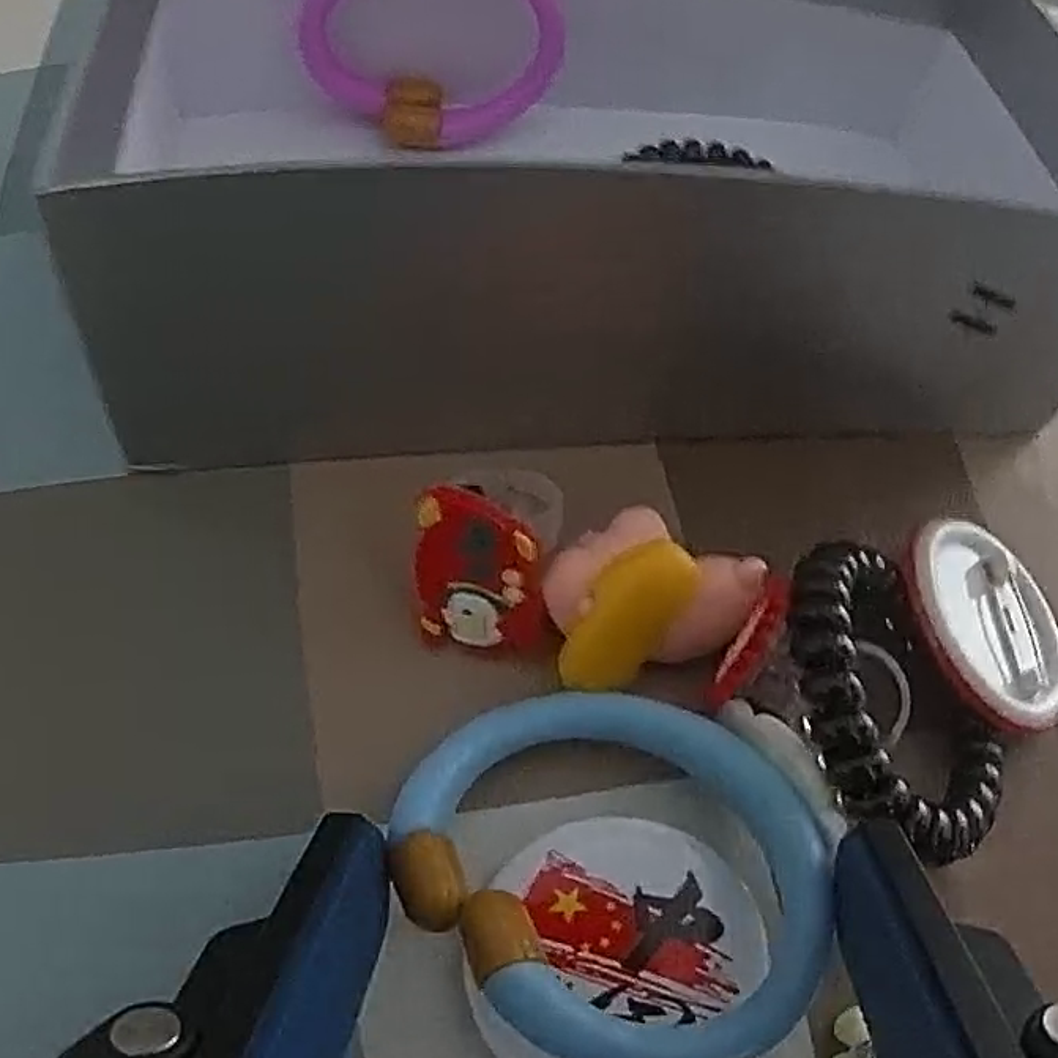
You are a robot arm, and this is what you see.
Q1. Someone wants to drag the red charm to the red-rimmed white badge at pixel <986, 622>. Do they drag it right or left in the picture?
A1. right

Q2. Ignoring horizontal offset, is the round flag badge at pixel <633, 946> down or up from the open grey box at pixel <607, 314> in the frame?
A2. down

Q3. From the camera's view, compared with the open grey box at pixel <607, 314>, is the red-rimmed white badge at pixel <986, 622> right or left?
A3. right

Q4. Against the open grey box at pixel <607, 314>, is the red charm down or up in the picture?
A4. down

